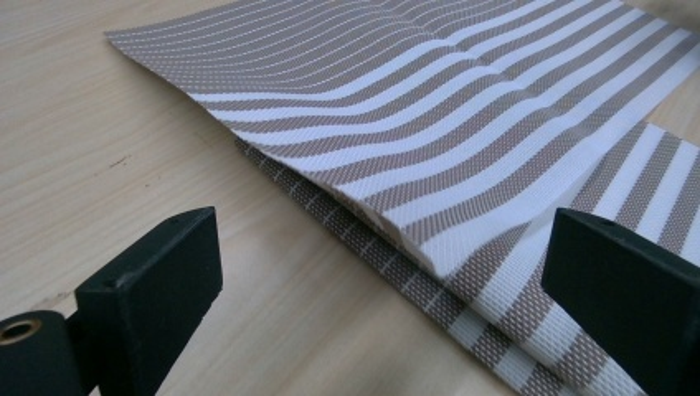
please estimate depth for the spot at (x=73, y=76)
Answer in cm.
Roughly 24.4 centimetres.
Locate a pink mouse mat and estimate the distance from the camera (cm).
No pink mouse mat in view.
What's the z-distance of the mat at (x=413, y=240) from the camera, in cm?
Roughly 15.3 centimetres.
